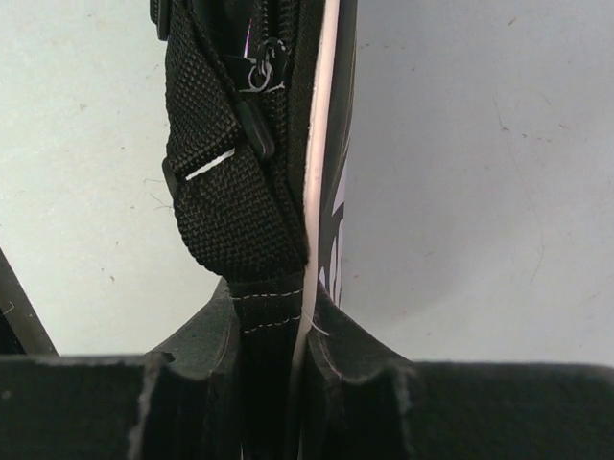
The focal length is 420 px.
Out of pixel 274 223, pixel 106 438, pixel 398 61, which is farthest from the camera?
pixel 398 61

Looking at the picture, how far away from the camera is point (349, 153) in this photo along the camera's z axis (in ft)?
1.067

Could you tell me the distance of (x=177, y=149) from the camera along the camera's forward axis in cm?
9.1

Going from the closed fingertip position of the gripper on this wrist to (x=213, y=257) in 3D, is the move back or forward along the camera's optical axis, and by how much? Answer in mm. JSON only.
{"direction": "back", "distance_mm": 63}

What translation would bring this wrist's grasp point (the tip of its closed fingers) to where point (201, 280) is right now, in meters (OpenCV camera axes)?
(-0.066, 0.020, 0.152)

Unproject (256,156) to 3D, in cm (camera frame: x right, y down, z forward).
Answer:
(-1.1, -1.5, 8.5)

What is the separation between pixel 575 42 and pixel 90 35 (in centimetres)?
39.7

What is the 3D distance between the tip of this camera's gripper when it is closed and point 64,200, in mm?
199

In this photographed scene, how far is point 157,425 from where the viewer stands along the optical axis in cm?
3.5

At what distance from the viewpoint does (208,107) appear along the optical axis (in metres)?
0.089

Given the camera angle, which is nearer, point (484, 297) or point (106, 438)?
point (106, 438)

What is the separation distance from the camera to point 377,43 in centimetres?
32.4

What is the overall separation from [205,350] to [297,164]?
0.042m

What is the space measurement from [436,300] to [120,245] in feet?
0.842

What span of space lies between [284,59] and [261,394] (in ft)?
0.243

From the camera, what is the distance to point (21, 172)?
0.261m

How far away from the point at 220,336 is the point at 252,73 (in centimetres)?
5.7

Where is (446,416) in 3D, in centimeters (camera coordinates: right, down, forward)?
(1.0, 1.4, 3.2)

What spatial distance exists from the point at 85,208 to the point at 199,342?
0.236m

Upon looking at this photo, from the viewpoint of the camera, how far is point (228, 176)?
0.282ft

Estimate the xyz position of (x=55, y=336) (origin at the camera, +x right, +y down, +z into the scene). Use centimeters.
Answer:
(-17.5, 7.5, 27.5)

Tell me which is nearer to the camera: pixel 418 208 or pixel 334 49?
pixel 334 49

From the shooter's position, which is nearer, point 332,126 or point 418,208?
point 332,126

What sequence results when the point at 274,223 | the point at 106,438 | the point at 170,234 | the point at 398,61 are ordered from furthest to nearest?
the point at 398,61, the point at 170,234, the point at 274,223, the point at 106,438

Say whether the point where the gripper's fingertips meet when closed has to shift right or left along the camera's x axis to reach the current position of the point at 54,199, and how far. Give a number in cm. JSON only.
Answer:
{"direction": "left", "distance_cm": 16.0}

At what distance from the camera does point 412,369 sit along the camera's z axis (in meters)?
0.034

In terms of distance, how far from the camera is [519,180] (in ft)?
1.219
